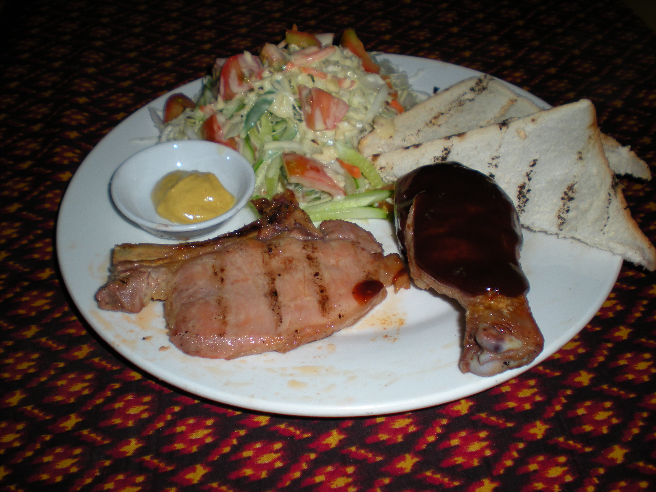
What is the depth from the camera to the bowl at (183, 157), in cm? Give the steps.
Opposite edges: (110, 189), (254, 189)
Actual size across the line of sight ≈ 7.4 cm
Size in pixels = 254 − 110 = 144 px
Focal length ≈ 720 px
Distance = focal length × actual size ÷ size in pixels = 720 × 7.4 ÷ 144 = 37.0 cm
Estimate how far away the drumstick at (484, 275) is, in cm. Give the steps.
Opposite edges: (436, 163), (506, 369)
Actual size across the line of sight ≈ 9.6 cm
Size in pixels = √((506 − 436)² + (369 − 163)²) = 218 px
Distance = focal length × actual size ÷ size in pixels = 720 × 9.6 ÷ 218 = 31.7 cm
